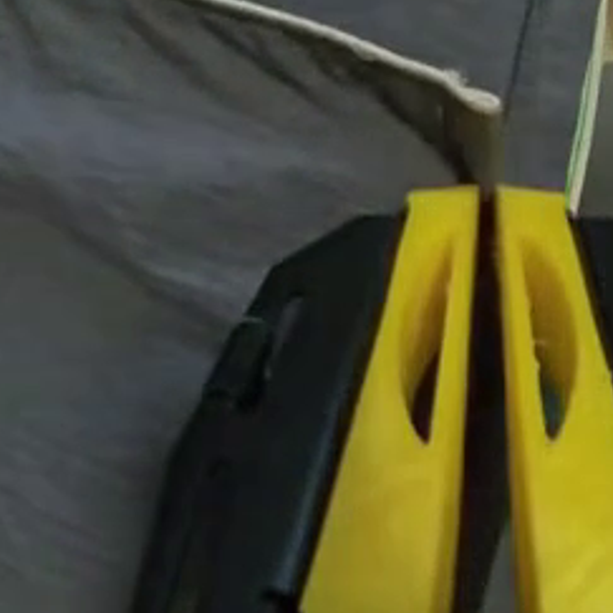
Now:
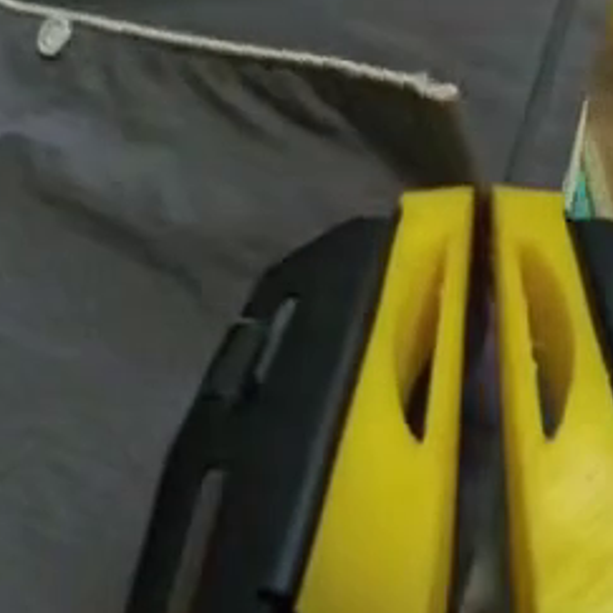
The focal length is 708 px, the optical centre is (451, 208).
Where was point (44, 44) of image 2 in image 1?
out of view
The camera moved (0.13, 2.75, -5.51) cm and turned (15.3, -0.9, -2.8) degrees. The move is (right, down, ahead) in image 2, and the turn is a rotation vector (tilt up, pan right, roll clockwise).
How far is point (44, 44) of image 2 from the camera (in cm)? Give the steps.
In image 1: out of view, so can't triangulate
Depth ≈ 24.6 cm
